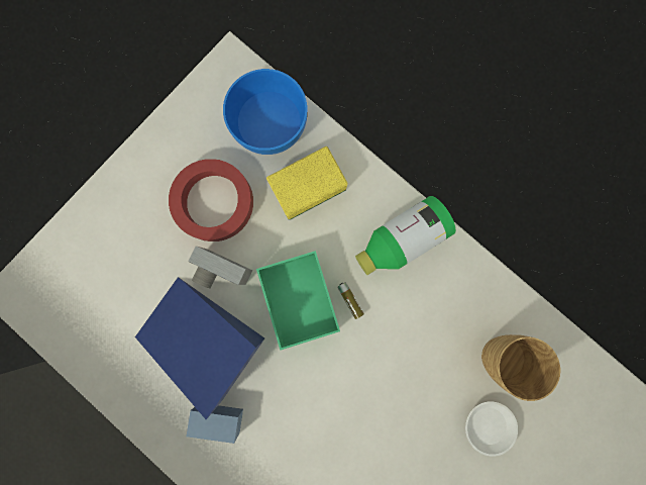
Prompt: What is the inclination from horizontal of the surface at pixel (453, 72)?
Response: 0°

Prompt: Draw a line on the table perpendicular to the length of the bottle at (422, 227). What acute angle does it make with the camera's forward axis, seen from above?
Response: 32°

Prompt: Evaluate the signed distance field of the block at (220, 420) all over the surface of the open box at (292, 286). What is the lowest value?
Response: 9.7 centimeters

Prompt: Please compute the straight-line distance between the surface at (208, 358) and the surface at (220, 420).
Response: 8.5 centimeters

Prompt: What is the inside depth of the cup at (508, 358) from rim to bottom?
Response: 6.8 centimeters

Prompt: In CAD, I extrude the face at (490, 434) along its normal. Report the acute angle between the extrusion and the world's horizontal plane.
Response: 90°

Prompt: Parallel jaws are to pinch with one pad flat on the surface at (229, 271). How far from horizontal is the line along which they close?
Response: 90°

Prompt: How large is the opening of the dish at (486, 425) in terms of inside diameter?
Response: 6.3 centimeters

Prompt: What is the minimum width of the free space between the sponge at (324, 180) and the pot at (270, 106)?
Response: 2.2 centimeters

